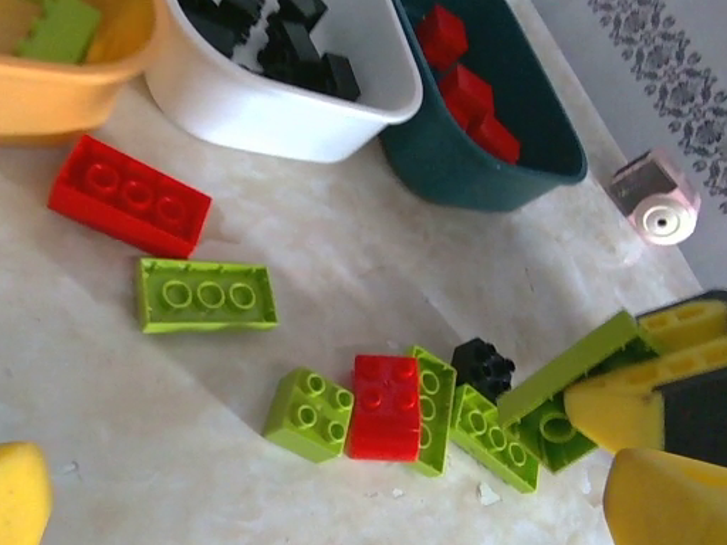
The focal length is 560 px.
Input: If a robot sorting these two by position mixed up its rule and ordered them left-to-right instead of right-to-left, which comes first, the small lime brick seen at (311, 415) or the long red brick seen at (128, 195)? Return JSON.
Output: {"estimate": "the long red brick"}
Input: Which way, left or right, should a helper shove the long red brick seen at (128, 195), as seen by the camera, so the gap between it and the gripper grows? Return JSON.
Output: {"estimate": "left"}
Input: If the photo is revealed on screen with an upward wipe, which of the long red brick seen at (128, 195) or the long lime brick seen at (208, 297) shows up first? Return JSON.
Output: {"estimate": "the long lime brick"}
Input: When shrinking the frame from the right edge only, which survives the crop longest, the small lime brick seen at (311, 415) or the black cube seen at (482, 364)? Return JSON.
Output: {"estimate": "the small lime brick"}
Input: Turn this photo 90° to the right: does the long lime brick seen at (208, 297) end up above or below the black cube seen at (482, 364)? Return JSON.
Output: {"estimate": "above"}
